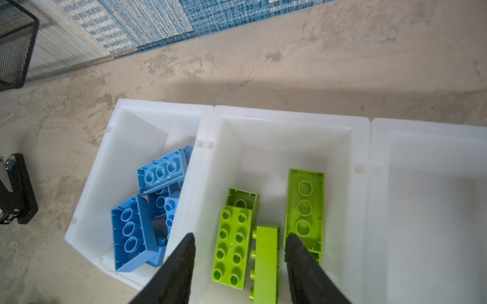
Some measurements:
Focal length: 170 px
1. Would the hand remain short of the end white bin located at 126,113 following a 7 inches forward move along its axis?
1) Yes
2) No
2)
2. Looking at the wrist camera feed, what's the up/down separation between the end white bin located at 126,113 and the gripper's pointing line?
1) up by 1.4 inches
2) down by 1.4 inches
1)
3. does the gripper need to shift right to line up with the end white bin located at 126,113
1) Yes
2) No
2)
